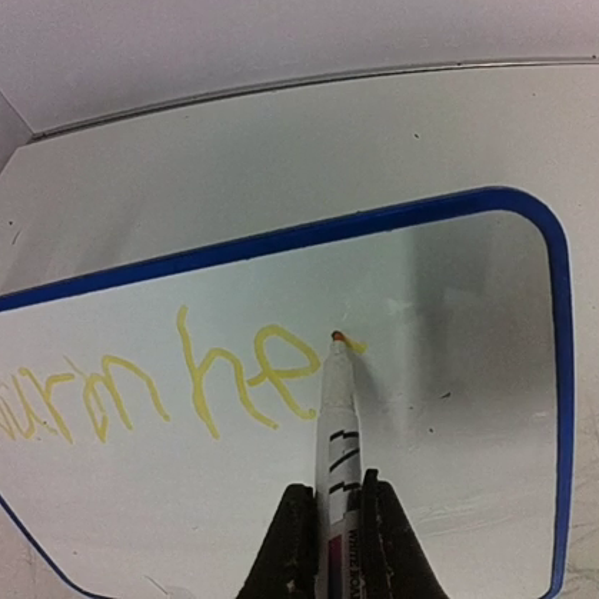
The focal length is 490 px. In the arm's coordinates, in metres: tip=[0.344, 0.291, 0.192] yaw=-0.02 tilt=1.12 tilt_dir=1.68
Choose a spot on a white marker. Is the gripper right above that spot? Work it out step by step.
White marker: at (340, 435)
Spot straight below the gripper: (411, 533)
Error right in the picture ≈ -0.001 m
Error up in the picture ≈ 0.016 m
Picture right, in the arm's axes = (cos(yaw), sin(yaw)) = (cos(-0.02), sin(-0.02)) = (1.000, -0.020)
Picture up, in the arm's axes = (-sin(yaw), cos(yaw)) = (0.020, 1.000)
Move = error right × picture right + error up × picture up = -0.001 × (1.000, -0.020) + 0.016 × (0.020, 1.000) = (-0.001, 0.016) m
Target = tip + move = (0.344, 0.291) + (-0.001, 0.016) = (0.343, 0.307) m
Length of the move = √((-0.001)² + 0.016²) = 0.016 m
Lined up (within 0.02 m)? 0.016 < 0.02, so yes
